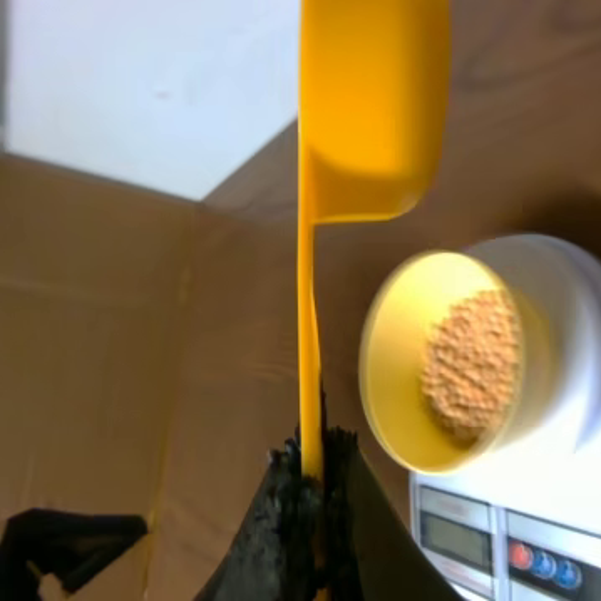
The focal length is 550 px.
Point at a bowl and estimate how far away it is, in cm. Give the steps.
Position in the image: (439, 277)
Endpoints: (408, 468), (481, 263)
Size in pixels = sqrt((481 - 408)^2 + (468 - 263)^2) = 218 px
True size ≈ 11.8 cm
Distance from the camera = focal length * true size / size in pixels = 550 * 11.8 / 218 = 29.8 cm
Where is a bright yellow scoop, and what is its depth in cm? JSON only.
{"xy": [372, 39], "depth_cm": 11.1}
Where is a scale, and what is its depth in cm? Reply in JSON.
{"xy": [533, 519], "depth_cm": 29.2}
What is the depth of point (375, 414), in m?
0.33
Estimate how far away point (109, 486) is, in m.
0.96
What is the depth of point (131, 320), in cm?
100.4
